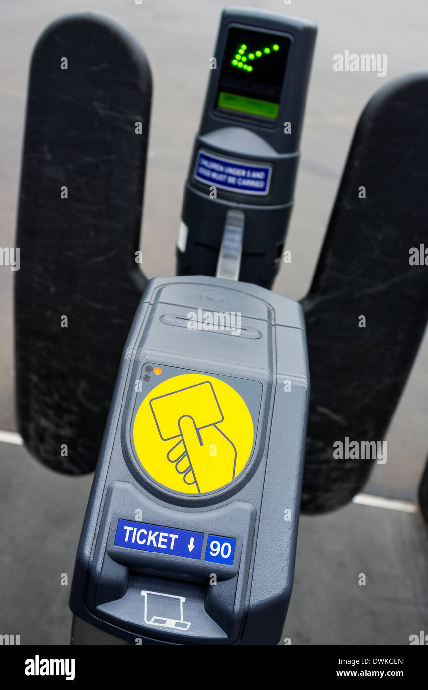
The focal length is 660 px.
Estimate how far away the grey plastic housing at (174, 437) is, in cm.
61.9
